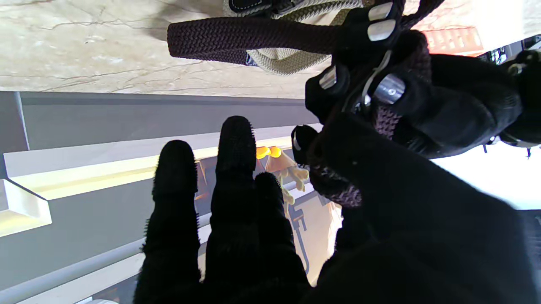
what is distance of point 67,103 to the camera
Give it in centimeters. 34.3 centimeters
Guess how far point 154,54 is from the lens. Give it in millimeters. 295 millimeters
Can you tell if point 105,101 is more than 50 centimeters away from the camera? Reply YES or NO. NO
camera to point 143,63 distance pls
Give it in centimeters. 31.3 centimeters
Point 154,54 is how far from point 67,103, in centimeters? 17.2 centimeters
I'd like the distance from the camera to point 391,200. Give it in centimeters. 6.3 centimeters
